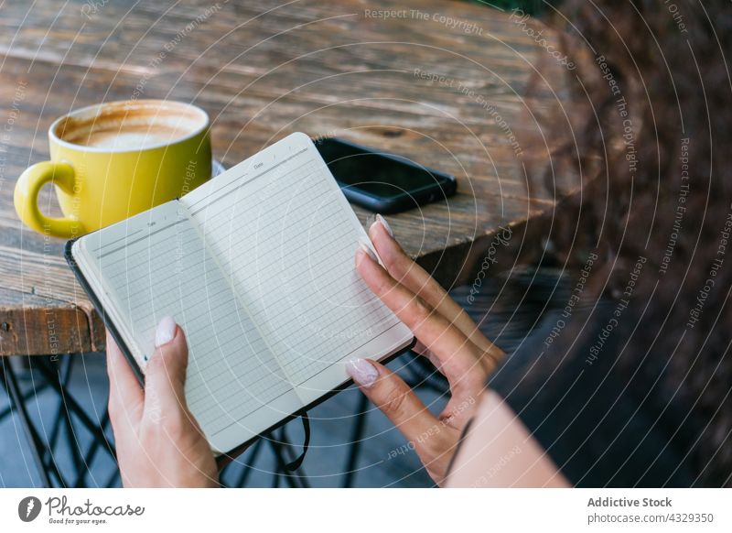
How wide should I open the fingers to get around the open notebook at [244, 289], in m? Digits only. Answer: 0.188
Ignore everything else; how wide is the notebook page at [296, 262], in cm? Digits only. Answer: 8.5
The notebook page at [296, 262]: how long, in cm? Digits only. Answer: 14.7
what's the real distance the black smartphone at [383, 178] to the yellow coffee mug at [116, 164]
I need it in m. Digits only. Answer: 0.195
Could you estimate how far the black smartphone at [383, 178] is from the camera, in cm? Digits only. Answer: 84.7
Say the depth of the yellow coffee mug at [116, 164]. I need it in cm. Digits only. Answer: 74.0
